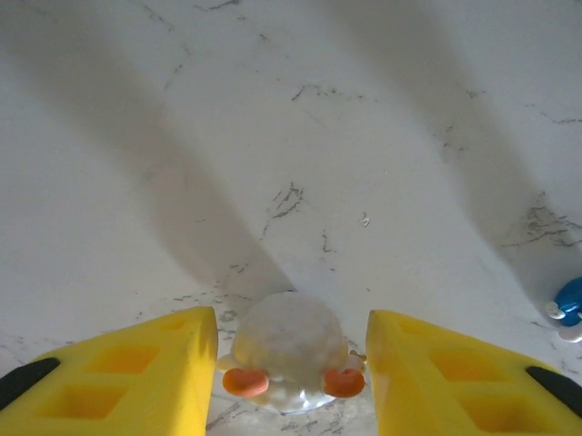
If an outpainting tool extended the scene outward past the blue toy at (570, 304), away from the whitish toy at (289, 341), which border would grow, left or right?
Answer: Right.
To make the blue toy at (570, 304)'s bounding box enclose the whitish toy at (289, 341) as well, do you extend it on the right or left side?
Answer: Left.
